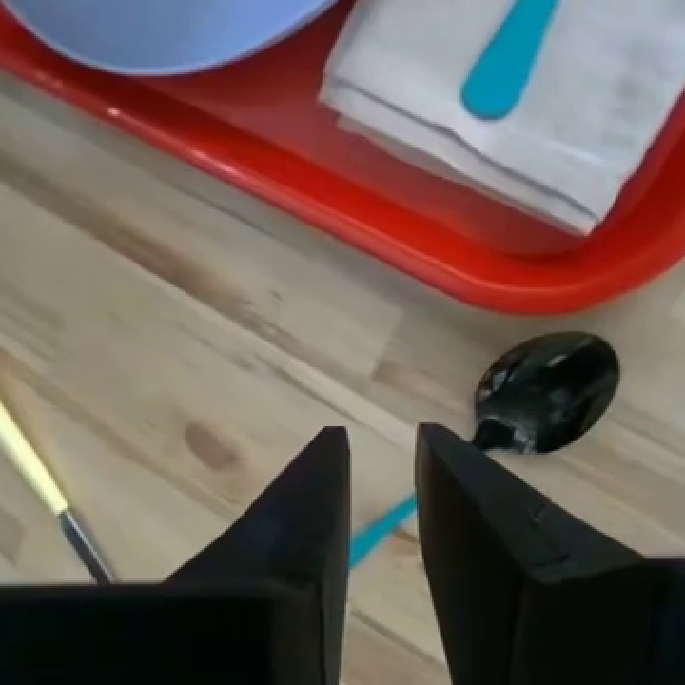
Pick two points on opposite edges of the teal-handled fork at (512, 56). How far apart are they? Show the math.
True span: about 1.8 cm
Opposite edges: (488, 44), (532, 67)
Span in pixels = sqrt((532 - 488)^2 + (67 - 44)^2) = 50 px
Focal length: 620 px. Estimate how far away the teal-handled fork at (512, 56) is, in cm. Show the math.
Distance = focal length * true span / span in pixels = 620 * 1.8 / 50 = 22.3 cm
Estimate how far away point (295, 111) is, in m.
0.266
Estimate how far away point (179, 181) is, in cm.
29.6
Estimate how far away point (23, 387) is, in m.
0.356
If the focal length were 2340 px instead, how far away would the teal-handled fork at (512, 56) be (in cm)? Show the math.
Distance = focal length * true span / span in pixels = 2340 * 1.8 / 50 = 84.2 cm
